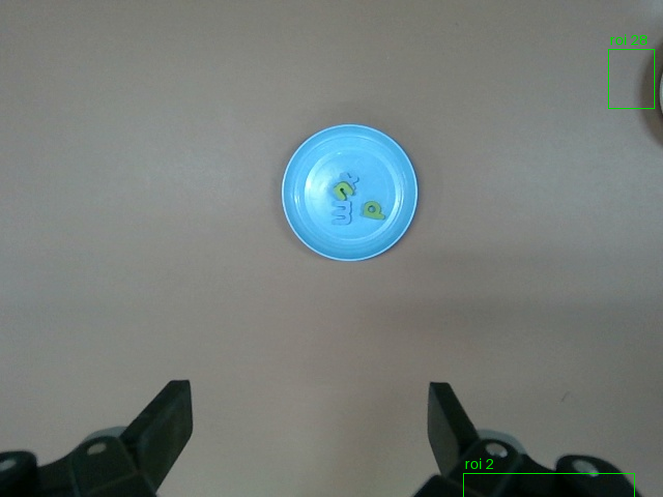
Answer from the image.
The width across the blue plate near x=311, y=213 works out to 20cm.
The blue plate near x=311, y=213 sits 61cm from the camera.
